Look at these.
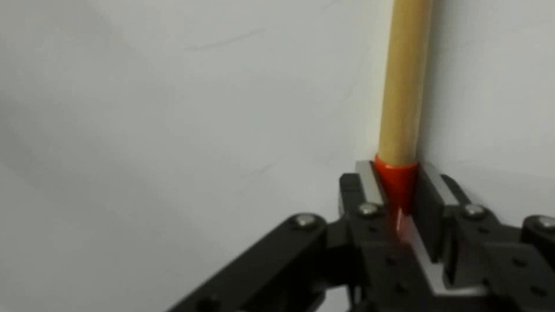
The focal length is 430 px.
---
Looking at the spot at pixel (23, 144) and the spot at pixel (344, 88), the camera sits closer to the spot at pixel (344, 88).
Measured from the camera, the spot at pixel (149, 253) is 21.4 cm away.
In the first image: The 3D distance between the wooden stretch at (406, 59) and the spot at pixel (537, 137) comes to 5.9 cm.
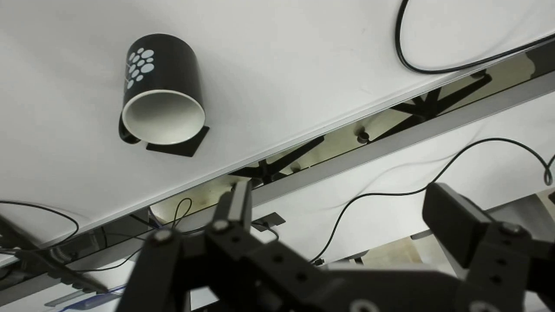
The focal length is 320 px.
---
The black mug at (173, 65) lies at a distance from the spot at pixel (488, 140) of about 70.2 cm.
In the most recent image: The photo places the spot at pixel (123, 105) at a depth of 31.0 cm.
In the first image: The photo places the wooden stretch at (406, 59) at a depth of 13.7 cm.
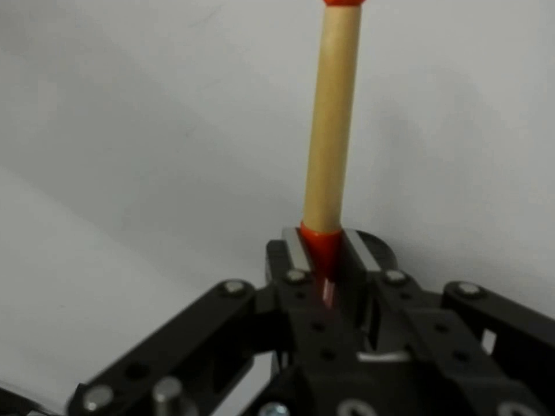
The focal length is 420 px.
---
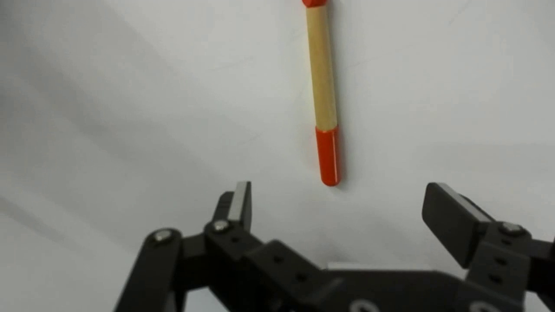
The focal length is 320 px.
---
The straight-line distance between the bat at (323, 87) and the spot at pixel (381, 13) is 5.2 cm.
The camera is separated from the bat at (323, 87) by 19.5 cm.
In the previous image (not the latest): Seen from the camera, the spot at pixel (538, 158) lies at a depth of 23.6 cm.
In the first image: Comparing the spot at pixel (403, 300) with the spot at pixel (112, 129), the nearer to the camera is the spot at pixel (403, 300).
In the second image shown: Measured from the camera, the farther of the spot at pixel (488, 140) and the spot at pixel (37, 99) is the spot at pixel (488, 140).
